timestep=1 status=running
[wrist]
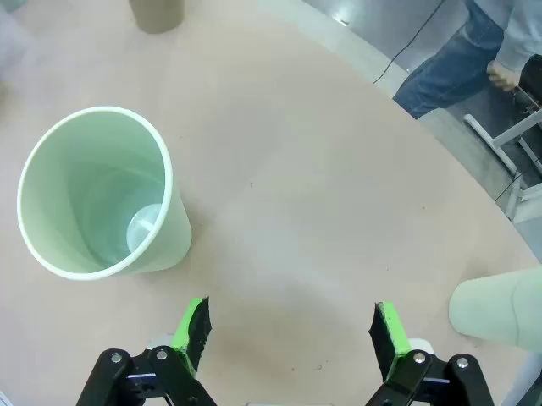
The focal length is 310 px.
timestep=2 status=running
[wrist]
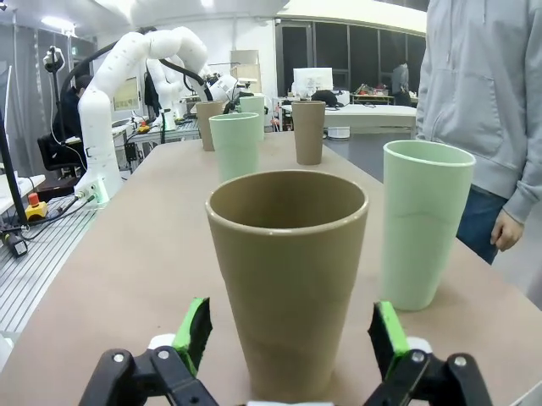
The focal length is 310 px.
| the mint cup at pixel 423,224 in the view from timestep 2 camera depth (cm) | 23.7 |
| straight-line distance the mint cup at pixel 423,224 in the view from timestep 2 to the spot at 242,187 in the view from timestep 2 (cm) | 15.8 |
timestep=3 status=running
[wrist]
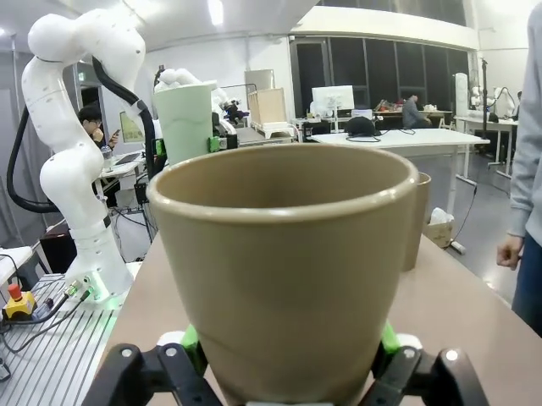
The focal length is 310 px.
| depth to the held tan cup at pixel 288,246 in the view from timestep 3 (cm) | 5.7 |
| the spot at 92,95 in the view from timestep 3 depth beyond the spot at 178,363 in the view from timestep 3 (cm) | 522.7 |
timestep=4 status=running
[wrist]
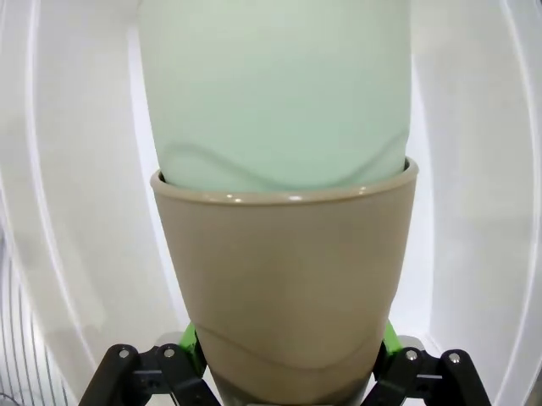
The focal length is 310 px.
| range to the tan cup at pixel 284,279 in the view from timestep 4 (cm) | 6.6 |
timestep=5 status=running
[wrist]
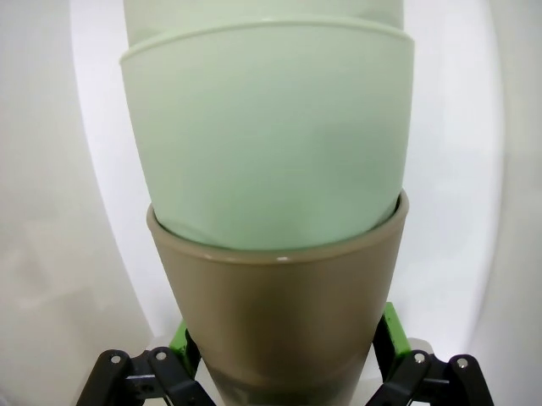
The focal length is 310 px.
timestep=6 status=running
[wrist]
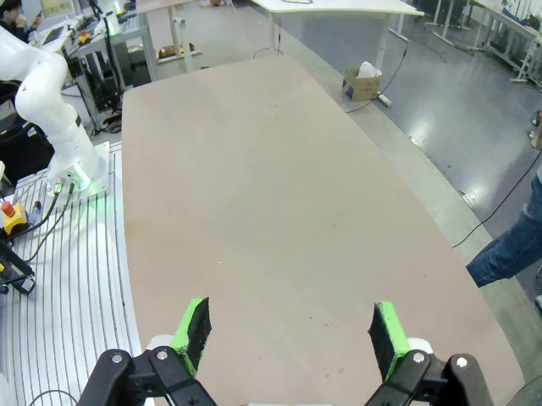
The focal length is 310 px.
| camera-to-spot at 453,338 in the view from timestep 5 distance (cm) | 20.6 |
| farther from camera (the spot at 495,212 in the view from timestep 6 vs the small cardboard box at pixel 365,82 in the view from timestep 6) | small cardboard box at pixel 365,82 in the view from timestep 6 |
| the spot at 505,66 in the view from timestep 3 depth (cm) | 422.9 |
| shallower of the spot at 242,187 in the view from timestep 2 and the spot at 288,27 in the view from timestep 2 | spot at 242,187 in the view from timestep 2 |
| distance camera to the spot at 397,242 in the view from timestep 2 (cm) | 26.4 |
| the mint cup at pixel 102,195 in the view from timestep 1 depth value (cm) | 21.3 |
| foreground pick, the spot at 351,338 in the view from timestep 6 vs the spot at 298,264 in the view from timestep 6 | spot at 351,338 in the view from timestep 6 |
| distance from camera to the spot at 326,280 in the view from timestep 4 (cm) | 6.8 |
